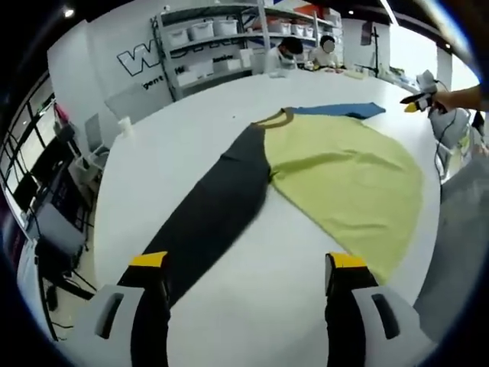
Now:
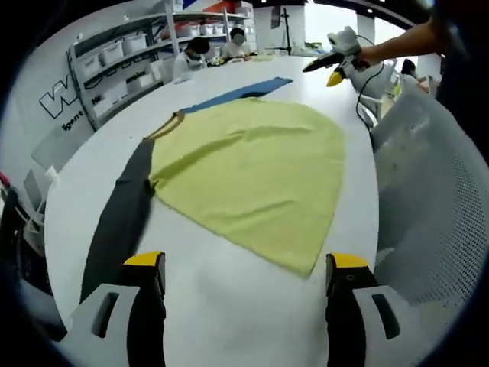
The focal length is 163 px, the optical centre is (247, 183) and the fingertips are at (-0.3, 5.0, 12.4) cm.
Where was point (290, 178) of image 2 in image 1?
[387, 207]
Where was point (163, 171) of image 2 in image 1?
[284, 165]
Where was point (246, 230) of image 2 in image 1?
[353, 239]
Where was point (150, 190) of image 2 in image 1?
[269, 178]
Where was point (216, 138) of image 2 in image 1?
[332, 151]
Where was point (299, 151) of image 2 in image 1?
[395, 186]
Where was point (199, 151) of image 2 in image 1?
[318, 157]
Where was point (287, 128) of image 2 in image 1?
[388, 162]
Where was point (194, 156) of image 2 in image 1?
[313, 160]
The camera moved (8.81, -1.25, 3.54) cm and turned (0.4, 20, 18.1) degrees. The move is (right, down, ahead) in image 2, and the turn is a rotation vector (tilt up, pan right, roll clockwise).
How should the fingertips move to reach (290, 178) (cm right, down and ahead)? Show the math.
Match in image 1: (387, 207)
Lens distortion: too large to triangulate
Depth ≈ 20.9 cm
Right of the camera ≈ 5.7 cm
Down from the camera ≈ -0.6 cm
From the fingertips = (right, down, depth) - fingertips = (5.7, -0.6, 20.9) - (-0.3, 5.0, 12.4) = (6.0, -5.6, 8.5) cm
Between the fingers? no
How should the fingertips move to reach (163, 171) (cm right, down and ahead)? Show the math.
Match in image 1: (284, 165)
Lens distortion: too large to triangulate
Depth ≈ 22.3 cm
Right of the camera ≈ -12.9 cm
Down from the camera ≈ -1.7 cm
From the fingertips = (right, down, depth) - fingertips = (-12.9, -1.7, 22.3) - (-0.3, 5.0, 12.4) = (-12.6, -6.7, 9.9) cm
Between the fingers? no
